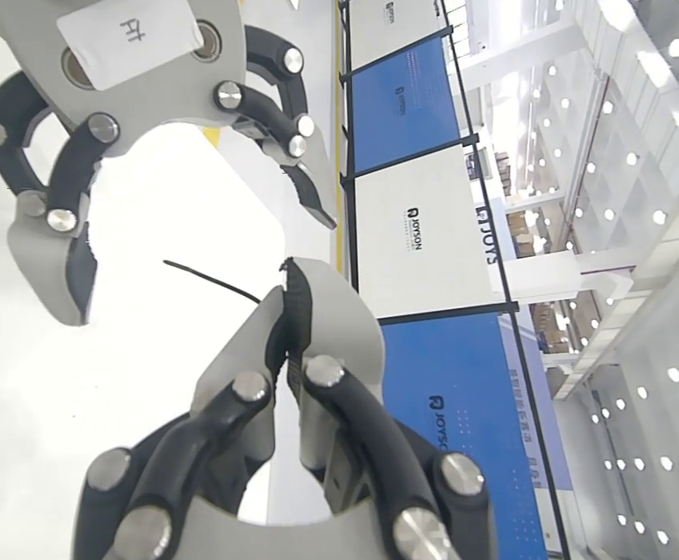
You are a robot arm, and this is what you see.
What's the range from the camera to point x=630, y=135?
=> 4.928 m
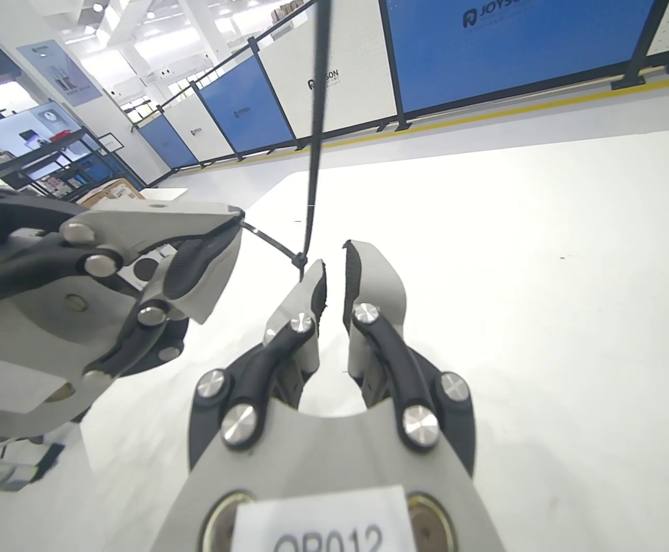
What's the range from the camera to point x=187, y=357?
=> 0.283 m
